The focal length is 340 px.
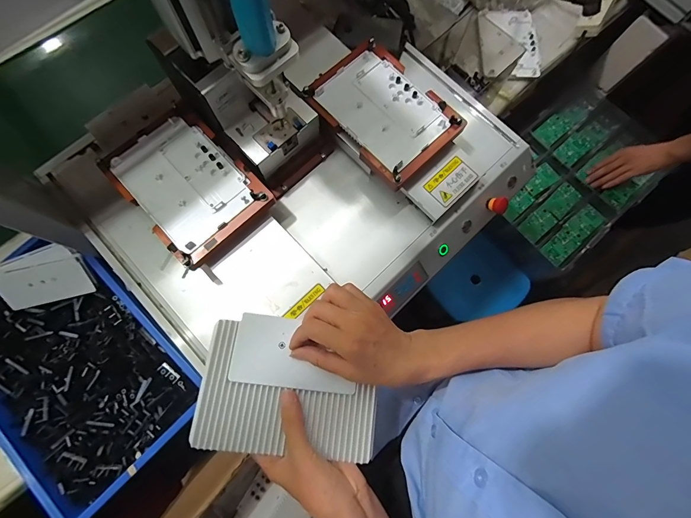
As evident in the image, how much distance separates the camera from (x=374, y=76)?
21.08 inches

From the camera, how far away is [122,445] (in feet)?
1.846

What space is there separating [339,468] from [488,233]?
85.0 centimetres

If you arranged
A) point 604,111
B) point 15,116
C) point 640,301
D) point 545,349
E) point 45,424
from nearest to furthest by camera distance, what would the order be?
1. point 640,301
2. point 545,349
3. point 45,424
4. point 15,116
5. point 604,111

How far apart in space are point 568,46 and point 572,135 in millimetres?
233

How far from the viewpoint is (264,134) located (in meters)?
0.496

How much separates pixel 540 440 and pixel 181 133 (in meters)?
0.560

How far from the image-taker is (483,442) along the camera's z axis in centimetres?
23.3

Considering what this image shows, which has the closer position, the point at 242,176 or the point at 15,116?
the point at 242,176

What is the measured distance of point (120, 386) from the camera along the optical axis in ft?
1.950

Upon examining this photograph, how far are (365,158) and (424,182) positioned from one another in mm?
101

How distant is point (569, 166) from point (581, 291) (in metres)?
0.588

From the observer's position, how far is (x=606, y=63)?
91.2 cm

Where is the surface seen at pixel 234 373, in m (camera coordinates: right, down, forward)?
(-0.117, 0.120, 0.354)

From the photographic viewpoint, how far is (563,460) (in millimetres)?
189

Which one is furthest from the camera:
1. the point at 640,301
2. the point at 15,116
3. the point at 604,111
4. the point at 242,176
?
the point at 604,111

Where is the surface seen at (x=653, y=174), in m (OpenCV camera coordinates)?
(0.784, -0.215, 0.855)

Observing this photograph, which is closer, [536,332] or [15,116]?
[536,332]

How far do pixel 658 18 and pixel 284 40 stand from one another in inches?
36.79

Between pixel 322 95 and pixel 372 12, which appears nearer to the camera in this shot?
pixel 322 95

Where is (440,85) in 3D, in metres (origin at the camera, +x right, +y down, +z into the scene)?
(0.172, -0.314, 0.609)

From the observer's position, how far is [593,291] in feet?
4.142

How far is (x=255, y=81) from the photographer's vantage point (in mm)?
348
